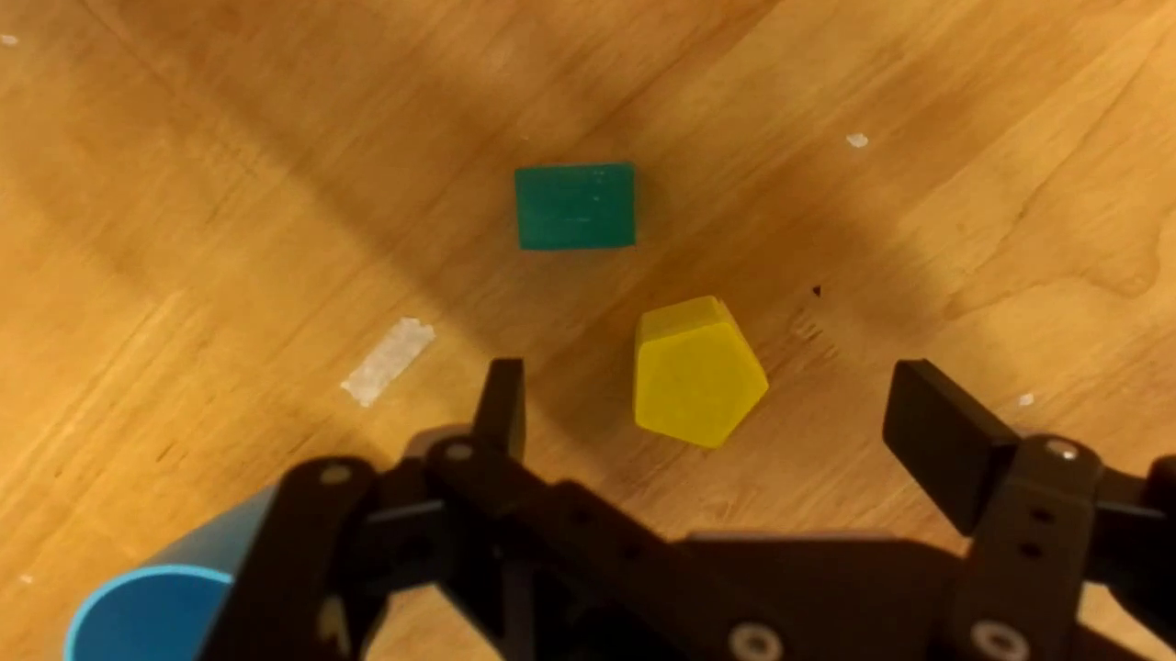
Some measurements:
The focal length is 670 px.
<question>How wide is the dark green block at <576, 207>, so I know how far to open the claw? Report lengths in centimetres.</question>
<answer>roughly 2.3 cm</answer>
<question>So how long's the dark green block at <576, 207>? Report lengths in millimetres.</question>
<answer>Roughly 33 mm.</answer>
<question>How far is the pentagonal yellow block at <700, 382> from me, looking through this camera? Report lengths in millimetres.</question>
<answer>194 mm or so.</answer>
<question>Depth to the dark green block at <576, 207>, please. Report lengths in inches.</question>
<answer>Estimated at 7.5 in.</answer>
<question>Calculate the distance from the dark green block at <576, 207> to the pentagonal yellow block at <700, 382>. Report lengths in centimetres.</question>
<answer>Estimated: 6.1 cm.</answer>
